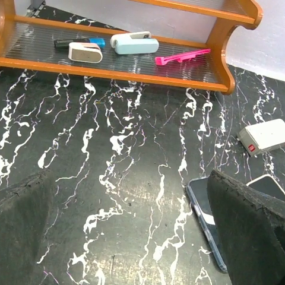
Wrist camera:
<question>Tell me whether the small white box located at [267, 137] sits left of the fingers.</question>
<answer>nope</answer>
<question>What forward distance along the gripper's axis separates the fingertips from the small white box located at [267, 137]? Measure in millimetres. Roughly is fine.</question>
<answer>256 millimeters from the fingertips.</answer>
